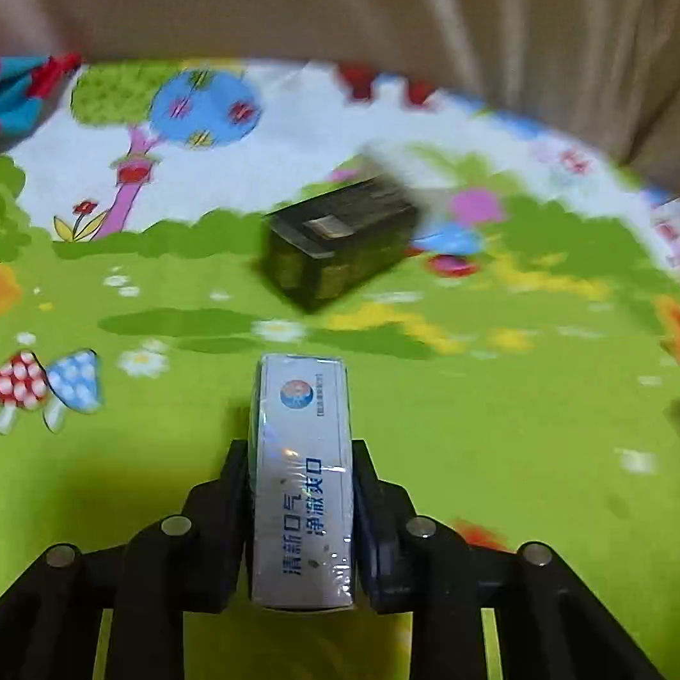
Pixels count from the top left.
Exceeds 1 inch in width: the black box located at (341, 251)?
yes
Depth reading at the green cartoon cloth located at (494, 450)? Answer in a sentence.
It's roughly 5.8 inches from the lens.
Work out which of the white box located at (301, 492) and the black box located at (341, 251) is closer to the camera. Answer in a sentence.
That would be the white box.
